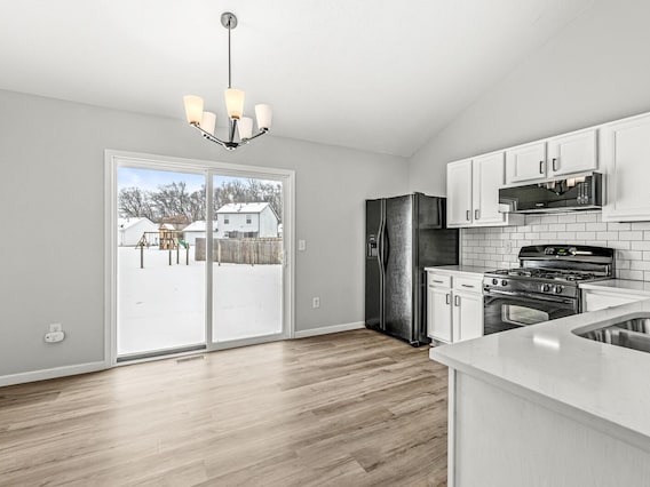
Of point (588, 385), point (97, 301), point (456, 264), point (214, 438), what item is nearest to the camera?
point (588, 385)

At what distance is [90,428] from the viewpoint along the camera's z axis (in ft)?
7.83

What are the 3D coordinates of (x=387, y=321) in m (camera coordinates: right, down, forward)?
(0.78, 0.97, 4.39)

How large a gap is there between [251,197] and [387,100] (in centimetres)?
188

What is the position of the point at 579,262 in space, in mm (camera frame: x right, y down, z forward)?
(2287, 170, 3126)

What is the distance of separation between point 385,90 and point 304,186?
142 cm

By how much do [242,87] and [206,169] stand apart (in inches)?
37.5

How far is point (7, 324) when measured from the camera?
10.1 ft

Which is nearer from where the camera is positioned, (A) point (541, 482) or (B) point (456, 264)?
(A) point (541, 482)

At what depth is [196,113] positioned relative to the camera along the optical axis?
231 cm

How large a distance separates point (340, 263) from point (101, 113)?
9.76 feet

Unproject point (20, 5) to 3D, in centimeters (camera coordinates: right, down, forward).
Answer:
(-203, -159, 246)

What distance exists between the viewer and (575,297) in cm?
264

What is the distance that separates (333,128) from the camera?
4284 mm

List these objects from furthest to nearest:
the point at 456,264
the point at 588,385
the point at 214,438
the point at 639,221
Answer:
the point at 456,264
the point at 639,221
the point at 214,438
the point at 588,385

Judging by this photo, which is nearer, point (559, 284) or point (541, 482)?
point (541, 482)

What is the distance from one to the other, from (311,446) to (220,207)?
8.71ft

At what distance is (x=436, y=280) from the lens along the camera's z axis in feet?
12.9

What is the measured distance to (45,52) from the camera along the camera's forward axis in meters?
2.80

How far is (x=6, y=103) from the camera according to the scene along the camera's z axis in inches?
120

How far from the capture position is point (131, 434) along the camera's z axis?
7.53 feet

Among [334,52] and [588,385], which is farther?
[334,52]

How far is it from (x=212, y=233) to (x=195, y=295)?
26.9 inches
